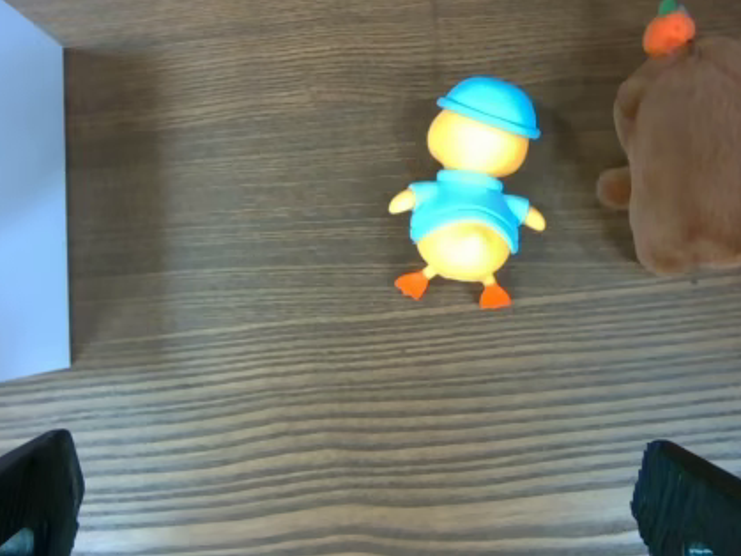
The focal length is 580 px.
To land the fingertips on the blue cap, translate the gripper 5.6 cm right, 2.2 cm up and 21.2 cm forward.
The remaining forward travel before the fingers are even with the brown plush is 16.1 cm.
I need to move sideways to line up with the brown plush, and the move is 15.4 cm right.
